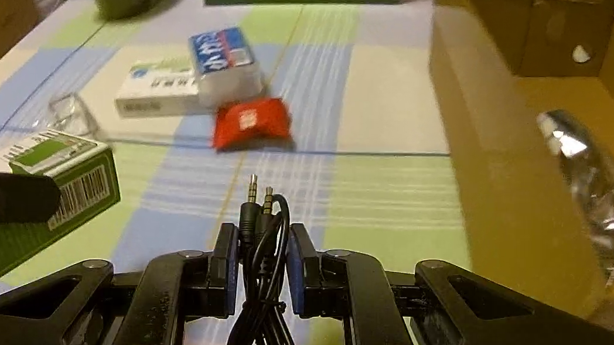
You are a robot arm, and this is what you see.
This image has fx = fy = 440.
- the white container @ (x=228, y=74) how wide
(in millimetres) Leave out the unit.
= 54
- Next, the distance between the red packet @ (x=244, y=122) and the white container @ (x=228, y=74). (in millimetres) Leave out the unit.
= 43
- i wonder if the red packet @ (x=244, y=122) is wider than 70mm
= no
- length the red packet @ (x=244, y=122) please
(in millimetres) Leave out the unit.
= 64
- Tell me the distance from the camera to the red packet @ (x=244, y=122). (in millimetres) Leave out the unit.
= 366
